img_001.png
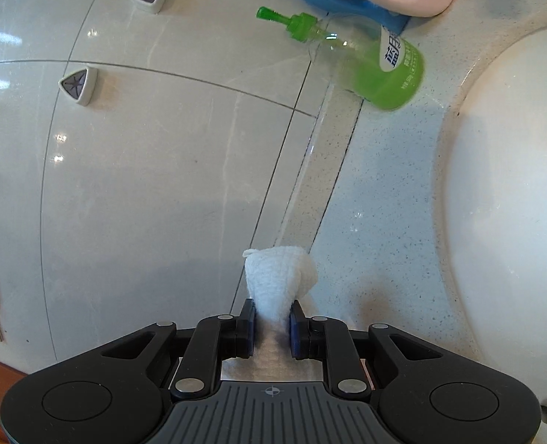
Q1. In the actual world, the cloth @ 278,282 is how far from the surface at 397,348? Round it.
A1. They're about 7 cm apart.

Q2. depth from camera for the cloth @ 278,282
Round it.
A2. Roughly 13 cm.

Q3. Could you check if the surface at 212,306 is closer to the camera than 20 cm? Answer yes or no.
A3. no

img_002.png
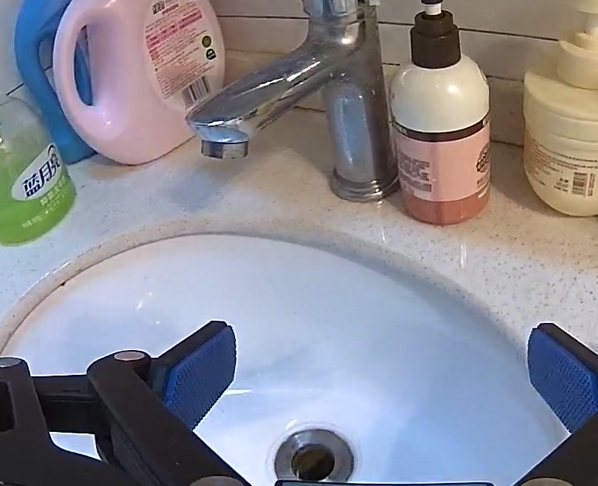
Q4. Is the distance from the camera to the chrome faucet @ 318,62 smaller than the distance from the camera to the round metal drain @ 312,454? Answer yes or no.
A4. yes

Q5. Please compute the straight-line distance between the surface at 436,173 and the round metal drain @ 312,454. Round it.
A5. Looks like 25 cm.

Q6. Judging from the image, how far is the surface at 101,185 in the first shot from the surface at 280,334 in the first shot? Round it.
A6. Around 30 cm.

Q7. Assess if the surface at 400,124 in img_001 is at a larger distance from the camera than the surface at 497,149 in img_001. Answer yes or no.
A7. yes

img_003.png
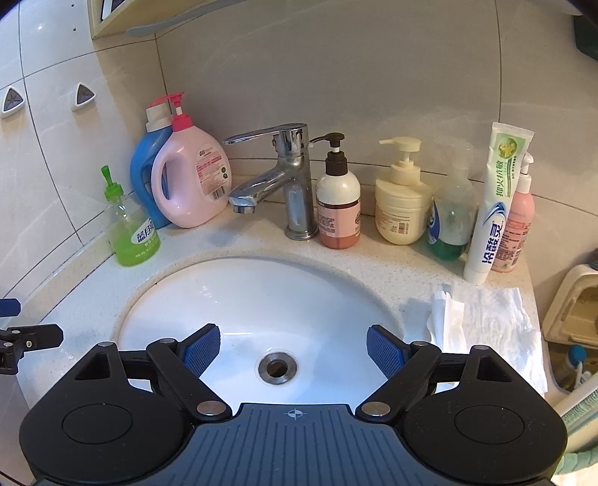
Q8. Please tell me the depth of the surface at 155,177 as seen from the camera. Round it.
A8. About 40 cm from the camera.

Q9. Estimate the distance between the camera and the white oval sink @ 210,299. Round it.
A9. Depth: 44 cm.

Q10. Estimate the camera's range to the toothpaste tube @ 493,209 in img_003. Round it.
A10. It's about 23 cm away.

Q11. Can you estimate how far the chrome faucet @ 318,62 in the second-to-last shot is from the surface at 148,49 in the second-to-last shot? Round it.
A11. Looks like 18 cm.

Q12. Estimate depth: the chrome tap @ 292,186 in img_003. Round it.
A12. Somewhere near 36 cm.

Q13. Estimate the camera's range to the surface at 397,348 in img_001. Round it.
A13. Around 8 cm.

